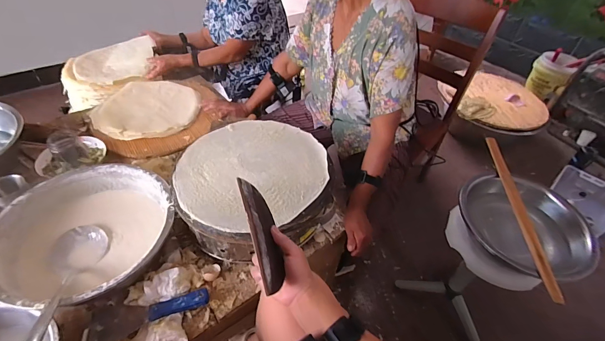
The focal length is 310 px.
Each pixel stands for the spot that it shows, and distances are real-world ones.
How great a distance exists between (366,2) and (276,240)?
0.607m

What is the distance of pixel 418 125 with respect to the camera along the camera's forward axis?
3.351 feet

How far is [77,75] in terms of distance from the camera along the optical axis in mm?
1214

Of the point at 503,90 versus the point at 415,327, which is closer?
the point at 415,327

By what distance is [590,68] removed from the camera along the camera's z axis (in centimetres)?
151.4

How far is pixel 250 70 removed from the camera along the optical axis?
1399mm

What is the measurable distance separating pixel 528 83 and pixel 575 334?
1396 millimetres

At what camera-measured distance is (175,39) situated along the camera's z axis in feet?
4.686

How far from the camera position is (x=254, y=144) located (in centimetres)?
79.6

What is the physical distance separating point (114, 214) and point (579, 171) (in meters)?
1.758

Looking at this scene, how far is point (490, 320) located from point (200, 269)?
959 mm

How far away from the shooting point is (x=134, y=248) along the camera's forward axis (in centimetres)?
72.1

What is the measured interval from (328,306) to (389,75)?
0.541 metres

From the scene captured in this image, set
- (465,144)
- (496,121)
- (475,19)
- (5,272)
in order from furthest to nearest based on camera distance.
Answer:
(465,144) > (496,121) > (475,19) > (5,272)

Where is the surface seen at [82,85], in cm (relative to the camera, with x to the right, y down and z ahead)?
(-82.9, -32.1, 118.2)

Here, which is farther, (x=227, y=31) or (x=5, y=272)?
(x=227, y=31)

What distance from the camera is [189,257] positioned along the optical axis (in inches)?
28.66

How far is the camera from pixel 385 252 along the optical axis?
126.1 cm

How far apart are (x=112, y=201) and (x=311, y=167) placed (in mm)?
510

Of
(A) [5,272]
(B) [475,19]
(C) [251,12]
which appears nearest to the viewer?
(A) [5,272]

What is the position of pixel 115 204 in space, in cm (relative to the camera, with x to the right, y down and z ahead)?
(-47.1, 8.5, 79.1)

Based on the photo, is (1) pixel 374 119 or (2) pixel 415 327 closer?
(1) pixel 374 119

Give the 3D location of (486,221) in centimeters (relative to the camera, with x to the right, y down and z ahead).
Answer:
(49.6, 13.8, 84.5)
